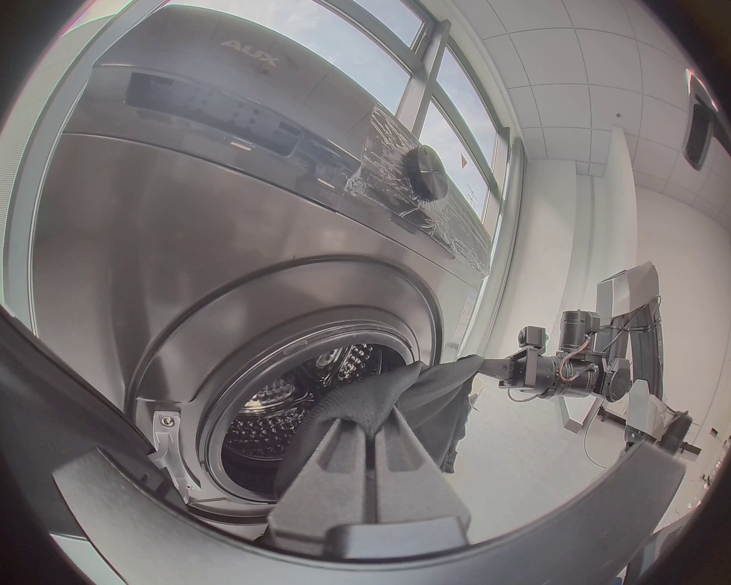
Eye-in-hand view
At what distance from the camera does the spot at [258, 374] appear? approximately 0.143 m
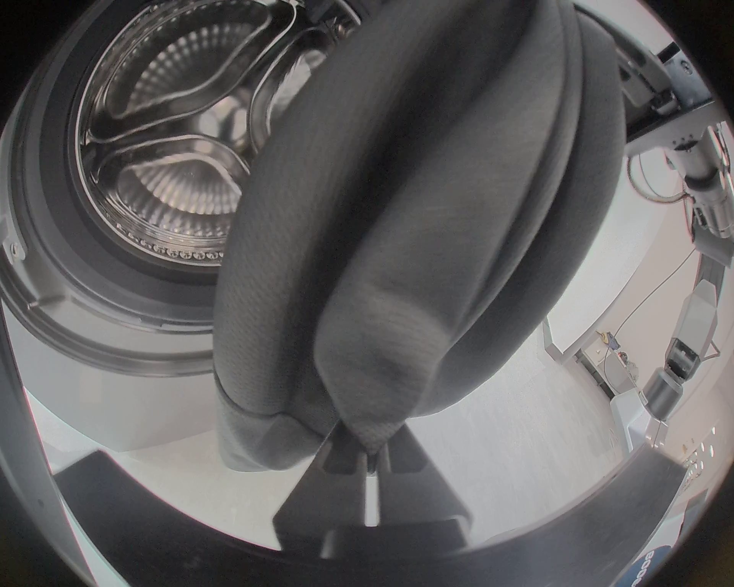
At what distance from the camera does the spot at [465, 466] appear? approximately 0.408 m
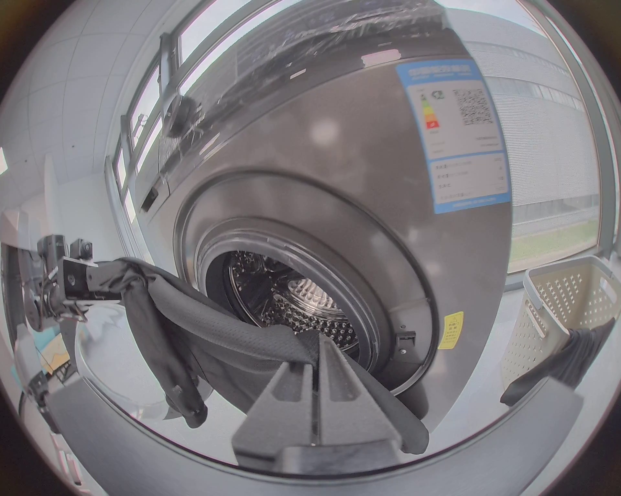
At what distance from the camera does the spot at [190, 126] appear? approximately 0.140 m
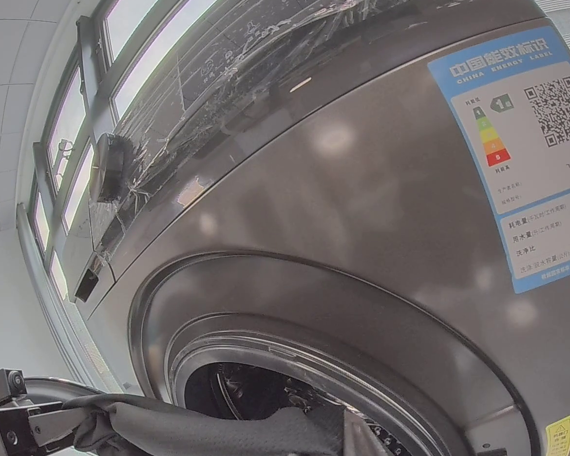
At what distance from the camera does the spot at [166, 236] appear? approximately 0.185 m
